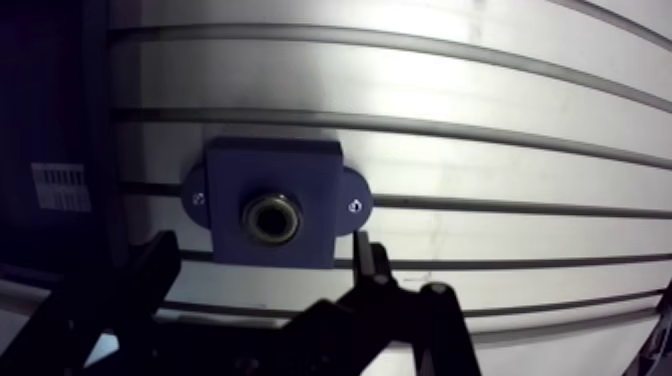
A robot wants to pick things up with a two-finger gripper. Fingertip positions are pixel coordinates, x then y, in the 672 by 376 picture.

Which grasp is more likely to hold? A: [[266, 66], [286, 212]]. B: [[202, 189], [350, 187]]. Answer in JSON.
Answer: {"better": "B", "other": "finger_hits_object"}

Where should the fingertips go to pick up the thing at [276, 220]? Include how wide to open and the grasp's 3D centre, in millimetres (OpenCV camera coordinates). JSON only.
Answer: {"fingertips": [[202, 196], [348, 203]], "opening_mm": 90, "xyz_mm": [-35, 1, 231]}

